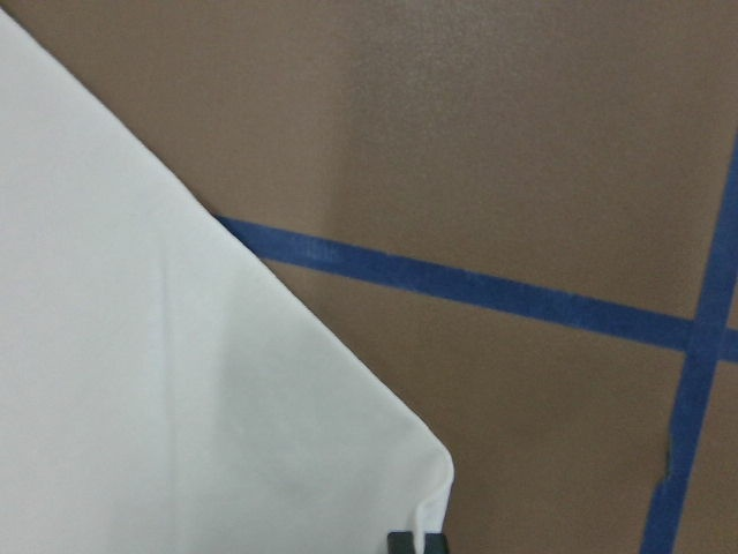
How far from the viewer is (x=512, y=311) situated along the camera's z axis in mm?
165

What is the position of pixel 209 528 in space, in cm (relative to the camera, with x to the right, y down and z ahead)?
(-5.0, 7.9, 16.6)

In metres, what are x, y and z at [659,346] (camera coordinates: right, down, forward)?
(0.089, 0.022, 0.165)

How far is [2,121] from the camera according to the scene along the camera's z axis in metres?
0.167

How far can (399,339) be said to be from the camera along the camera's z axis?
0.166 metres

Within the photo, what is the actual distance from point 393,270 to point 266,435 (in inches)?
2.55

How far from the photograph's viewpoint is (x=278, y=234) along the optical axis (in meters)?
0.167

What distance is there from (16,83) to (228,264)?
88 mm

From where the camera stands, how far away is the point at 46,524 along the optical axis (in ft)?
0.547

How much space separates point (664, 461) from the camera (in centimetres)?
16.6

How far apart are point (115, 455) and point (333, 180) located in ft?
0.360

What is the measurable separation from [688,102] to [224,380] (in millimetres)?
169

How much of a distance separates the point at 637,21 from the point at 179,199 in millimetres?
153

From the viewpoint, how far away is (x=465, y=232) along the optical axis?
0.166 m

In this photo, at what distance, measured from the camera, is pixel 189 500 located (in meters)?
0.167

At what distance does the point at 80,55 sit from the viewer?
0.167 metres

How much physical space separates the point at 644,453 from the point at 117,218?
0.590 ft

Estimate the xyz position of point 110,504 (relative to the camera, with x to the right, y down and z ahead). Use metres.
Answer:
(-0.082, 0.072, 0.167)
